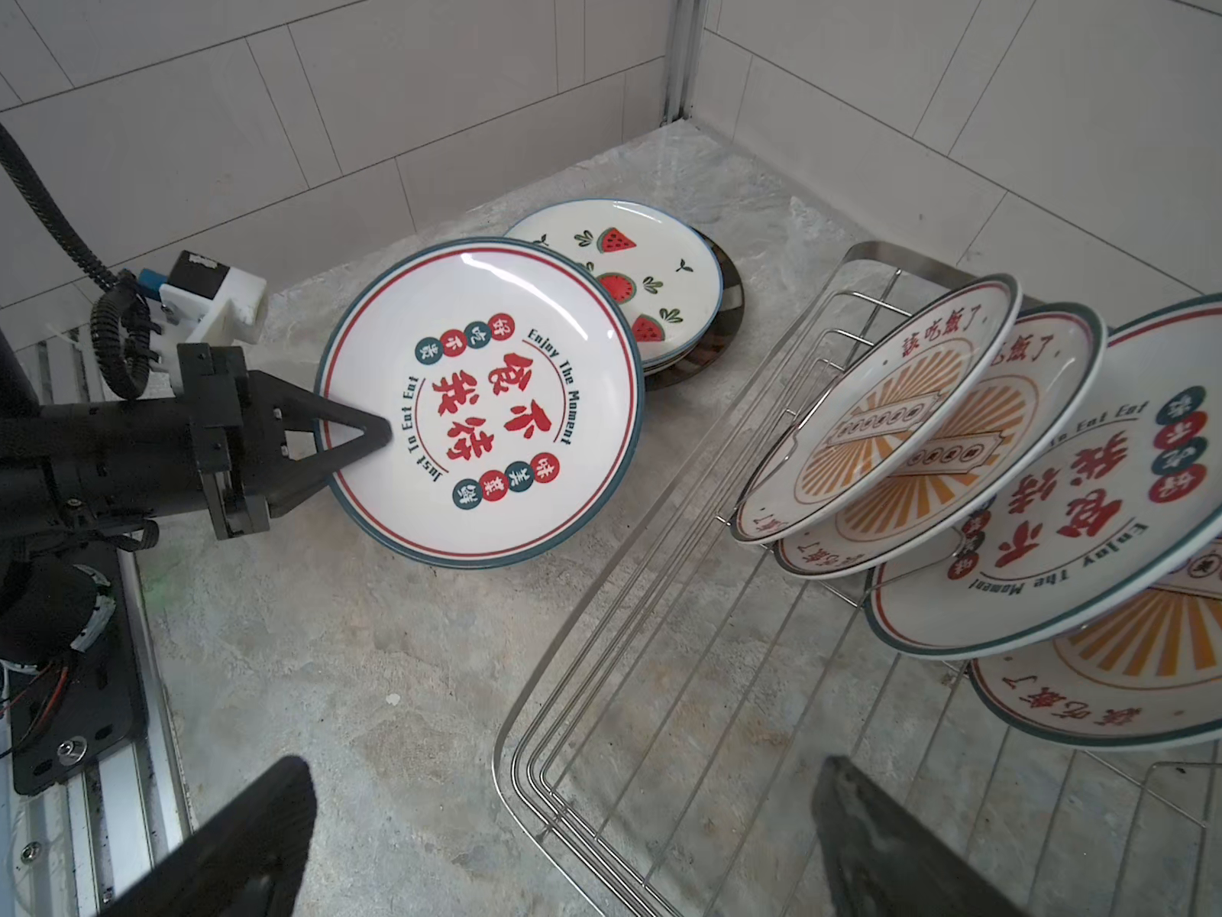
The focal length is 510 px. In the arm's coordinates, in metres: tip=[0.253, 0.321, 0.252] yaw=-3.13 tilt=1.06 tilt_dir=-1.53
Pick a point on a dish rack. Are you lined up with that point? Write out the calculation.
Dish rack: pixel (716, 670)
Spot straight below the gripper: (562, 839)
Error right in the image ≈ 0.100 m
Error up in the image ≈ 0.085 m
Image right, in the arm's axes = (cos(yaw), sin(yaw)) = (cos(-3.13), sin(-3.13)) = (-1.000, -0.012)
Image up, in the arm's axes = (-sin(yaw), cos(yaw)) = (0.012, -1.000)
Move = error right · image right + error up · image up = 0.100 · (-1.000, -0.012) + 0.085 · (0.012, -1.000) = (-0.099, -0.086) m
Target = tip + move = (0.253, 0.321) + (-0.099, -0.086) = (0.154, 0.235) m
Distance to move = √((-0.099)² + (-0.086)²) = 0.131 m
Lined up (within 0.02 m)? 0.131 ≥ 0.02, so no
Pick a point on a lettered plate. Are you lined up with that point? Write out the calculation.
Lettered plate: pixel (481, 345)
Spot straight below the gripper: (562, 839)
Error right in the image ≈ -0.047 m
Error up in the image ≈ 0.254 m
Image right, in the arm's axes = (cos(yaw), sin(yaw)) = (cos(-3.13), sin(-3.13)) = (-1.000, -0.012)
Image up, in the arm's axes = (-sin(yaw), cos(yaw)) = (0.012, -1.000)
Move = error right · image right + error up · image up = -0.047 · (-1.000, -0.012) + 0.254 · (0.012, -1.000) = (0.050, -0.253) m
Target = tip + move = (0.253, 0.321) + (0.050, -0.253) = (0.303, 0.068) m
Distance to move = √(0.050² + (-0.253)²) = 0.258 m
Lined up (within 0.02 m)? 0.258 ≥ 0.02, so no
